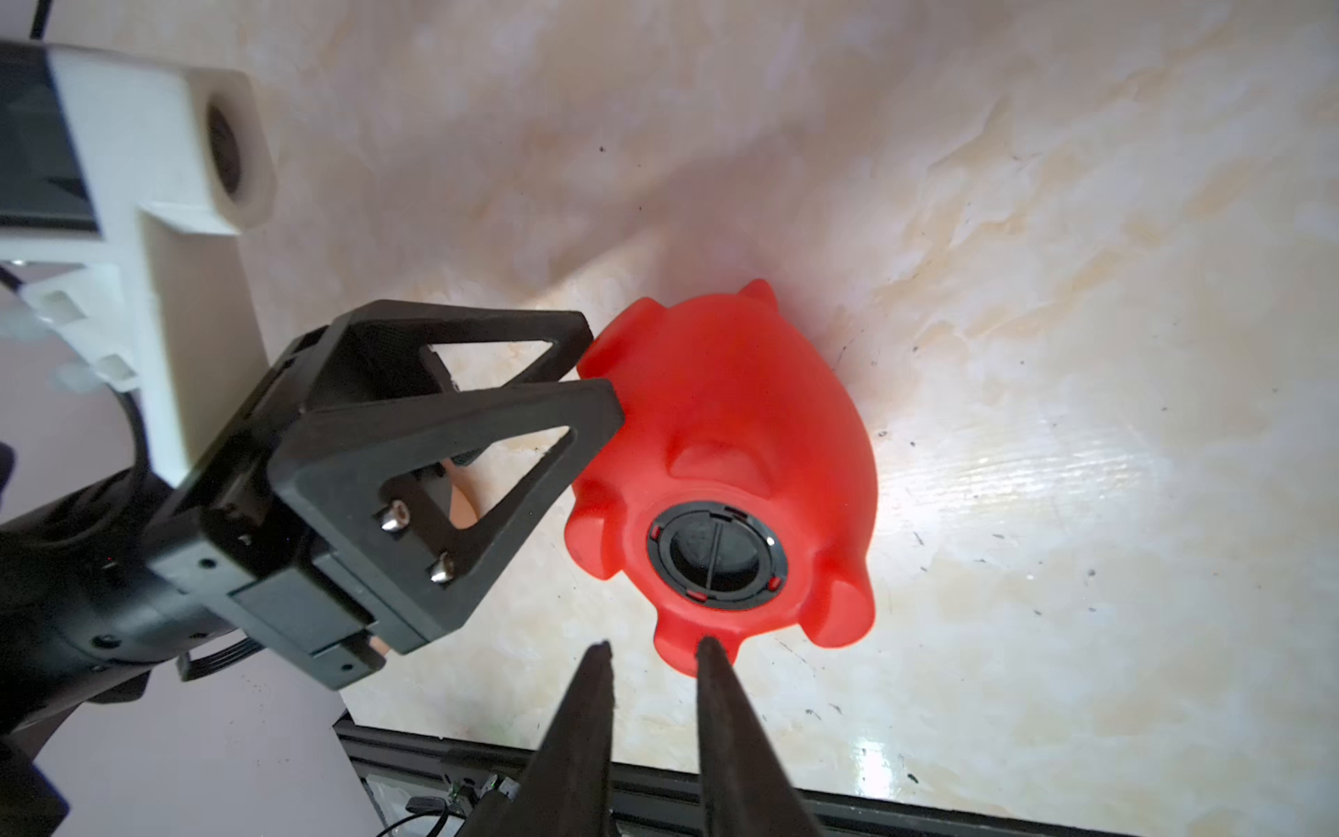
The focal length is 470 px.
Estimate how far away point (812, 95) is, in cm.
18.3
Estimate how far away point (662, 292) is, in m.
0.233
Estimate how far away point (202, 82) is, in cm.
10.2
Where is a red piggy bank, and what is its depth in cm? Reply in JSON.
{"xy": [727, 498], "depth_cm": 13.4}
